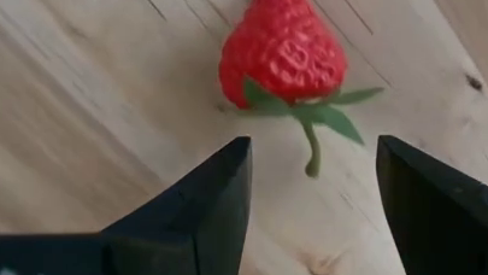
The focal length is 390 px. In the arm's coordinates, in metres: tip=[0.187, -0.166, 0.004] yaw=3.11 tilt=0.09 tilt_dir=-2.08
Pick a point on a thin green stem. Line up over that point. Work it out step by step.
Thin green stem: at (313, 167)
Where the gripper would land: (312, 126)
Gap right in the picture: about 0.001 m
Gap up in the picture: about -0.016 m
Picture right, in the arm's axes = (cos(yaw), sin(yaw)) = (cos(3.11), sin(3.11)) = (-1.000, 0.032)
Picture up, in the arm's axes = (-sin(yaw), cos(yaw)) = (-0.032, -1.000)
Move = gap right * picture right + gap up * picture up = 0.001 * (-1.000, 0.032) + (-0.016) * (-0.032, -1.000) = (0.000, 0.016) m
Goal = tip + move = (0.187, -0.166) + (0.000, 0.016) = (0.187, -0.150) m
Distance to move = sqrt(0.000^2 + 0.016^2) = 0.016 m
Already lined up (within 0.02 m)? 0.016 < 0.02, so yes
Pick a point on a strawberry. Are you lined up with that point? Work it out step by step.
Strawberry: at (283, 60)
Where the gripper would land: (312, 126)
Gap right in the picture: about -0.011 m
Gap up in the picture: about 0.027 m
Picture right, in the arm's axes = (cos(yaw), sin(yaw)) = (cos(3.11), sin(3.11)) = (-1.000, 0.032)
Picture up, in the arm's axes = (-sin(yaw), cos(yaw)) = (-0.032, -1.000)
Move = gap right * picture right + gap up * picture up = -0.011 * (-1.000, 0.032) + 0.027 * (-0.032, -1.000) = (0.010, -0.027) m
Goal = tip + move = (0.187, -0.166) + (0.010, -0.027) = (0.197, -0.193) m
Distance to move = sqrt(0.010^2 + (-0.027)^2) = 0.029 m
Lined up (within 0.02 m)? 0.029 >= 0.02, so no
